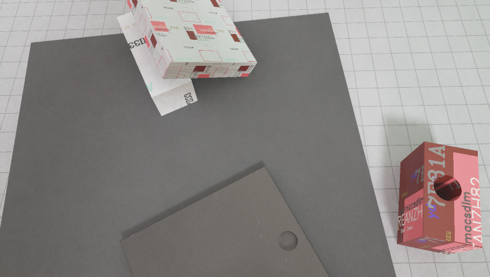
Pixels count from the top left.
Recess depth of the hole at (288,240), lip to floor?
0.6 cm
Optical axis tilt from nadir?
23°
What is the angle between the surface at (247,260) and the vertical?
90°
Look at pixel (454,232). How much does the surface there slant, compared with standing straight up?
90°
